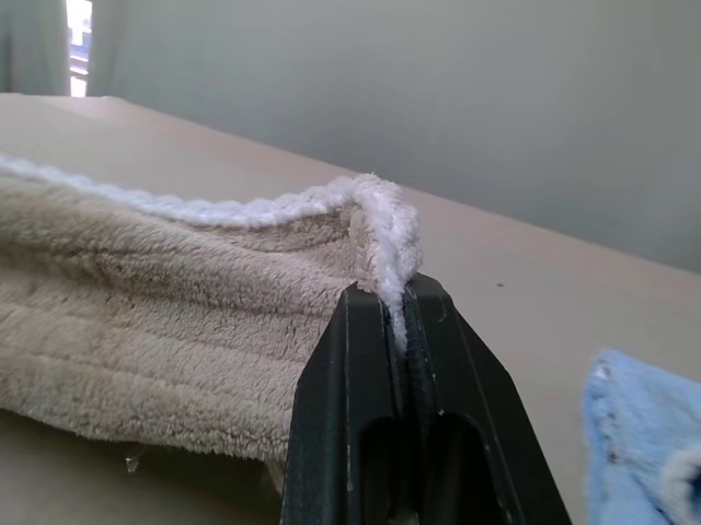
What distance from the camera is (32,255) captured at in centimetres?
10.7

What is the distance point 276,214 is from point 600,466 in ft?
0.636

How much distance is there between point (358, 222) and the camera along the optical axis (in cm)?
10.3

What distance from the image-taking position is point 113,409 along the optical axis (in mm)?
98

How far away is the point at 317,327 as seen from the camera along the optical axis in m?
0.105

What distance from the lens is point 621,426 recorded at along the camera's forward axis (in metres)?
0.200

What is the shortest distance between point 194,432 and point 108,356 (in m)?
0.028

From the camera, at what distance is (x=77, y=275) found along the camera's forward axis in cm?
10.7

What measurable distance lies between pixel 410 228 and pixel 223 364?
5.4cm

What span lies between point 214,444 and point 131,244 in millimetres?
51

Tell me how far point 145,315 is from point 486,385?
82 millimetres

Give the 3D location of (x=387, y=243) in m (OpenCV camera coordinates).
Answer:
(0.009, -0.004, 0.092)

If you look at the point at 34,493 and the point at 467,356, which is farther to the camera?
the point at 34,493

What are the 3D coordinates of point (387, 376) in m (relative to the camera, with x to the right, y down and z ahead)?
(0.006, 0.017, 0.065)

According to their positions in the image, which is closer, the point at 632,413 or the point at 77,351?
the point at 77,351

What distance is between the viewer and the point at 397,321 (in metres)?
0.079

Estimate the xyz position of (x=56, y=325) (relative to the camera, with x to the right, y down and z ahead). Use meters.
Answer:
(-0.071, 0.015, 0.104)

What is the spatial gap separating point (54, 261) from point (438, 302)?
94mm

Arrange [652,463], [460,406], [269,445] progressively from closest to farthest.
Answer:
1. [460,406]
2. [269,445]
3. [652,463]

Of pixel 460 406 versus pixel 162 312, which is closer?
pixel 460 406

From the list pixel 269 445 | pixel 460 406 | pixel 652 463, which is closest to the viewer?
pixel 460 406

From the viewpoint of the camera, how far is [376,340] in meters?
0.071

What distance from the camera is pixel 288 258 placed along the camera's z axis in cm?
11.0
